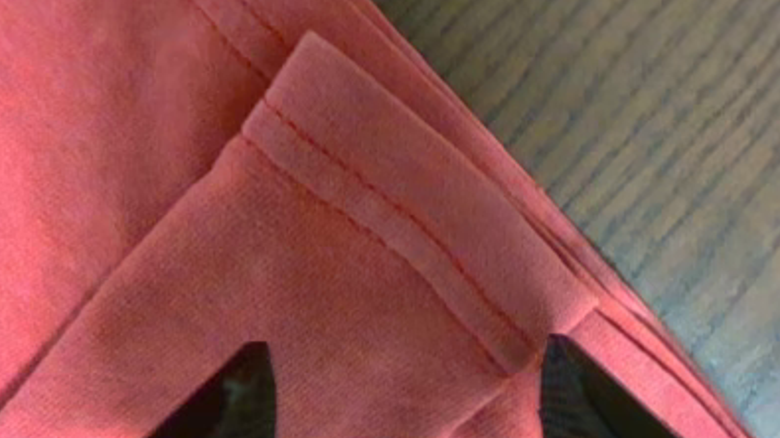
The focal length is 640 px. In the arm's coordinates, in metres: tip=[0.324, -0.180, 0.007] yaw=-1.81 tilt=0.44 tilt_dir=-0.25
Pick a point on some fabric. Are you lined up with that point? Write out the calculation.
Fabric: pixel (139, 166)
Going straight down, the gripper lands at: (401, 360)
Offset right in the image ~ -0.046 m
Offset up in the image ~ 0.033 m
Image right, in the arm's axes = (cos(yaw), sin(yaw)) = (cos(-1.81), sin(-1.81)) = (-0.237, -0.972)
Image up, in the arm's axes = (-sin(yaw), cos(yaw)) = (0.972, -0.237)
Move = offset right * image right + offset up * image up = -0.046 * (-0.237, -0.972) + 0.033 * (0.972, -0.237) = (0.043, 0.037) m
New position = tip + move = (0.324, -0.180) + (0.043, 0.037) = (0.367, -0.143) m
Length of the move = sqrt(0.043**2 + 0.037**2) = 0.057 m
Lined up (within 0.02 m)? 0.057 >= 0.02, so no
